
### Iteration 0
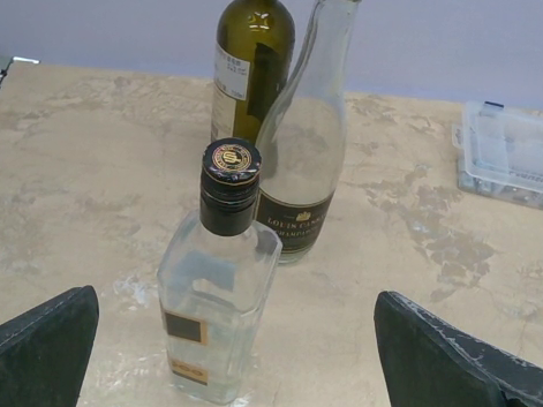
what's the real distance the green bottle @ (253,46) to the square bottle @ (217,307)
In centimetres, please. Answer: 25.8 cm

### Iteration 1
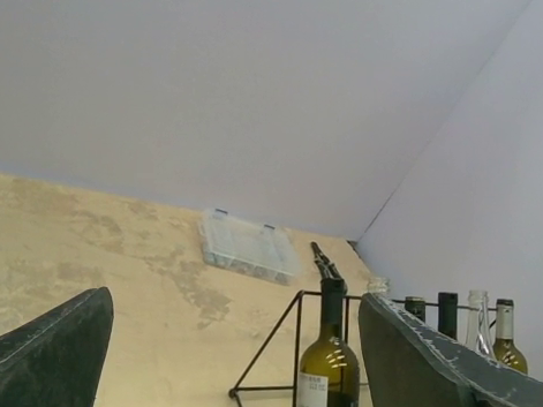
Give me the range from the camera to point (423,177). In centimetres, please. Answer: 127.0 cm
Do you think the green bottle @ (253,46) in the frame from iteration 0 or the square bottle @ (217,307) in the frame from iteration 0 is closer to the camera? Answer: the square bottle
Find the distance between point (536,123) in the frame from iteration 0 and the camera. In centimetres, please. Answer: 68.7 cm
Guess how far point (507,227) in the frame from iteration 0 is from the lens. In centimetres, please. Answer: 60.9 cm
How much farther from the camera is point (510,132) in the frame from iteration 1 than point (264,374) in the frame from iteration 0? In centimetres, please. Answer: 64.8 cm
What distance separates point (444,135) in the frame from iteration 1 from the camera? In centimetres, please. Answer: 124.4 cm
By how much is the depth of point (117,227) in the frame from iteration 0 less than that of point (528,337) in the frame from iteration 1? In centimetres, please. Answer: 45.7 cm
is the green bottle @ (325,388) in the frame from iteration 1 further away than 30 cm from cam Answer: yes
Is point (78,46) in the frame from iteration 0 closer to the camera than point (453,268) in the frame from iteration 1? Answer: yes
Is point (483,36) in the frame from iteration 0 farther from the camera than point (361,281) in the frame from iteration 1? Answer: no
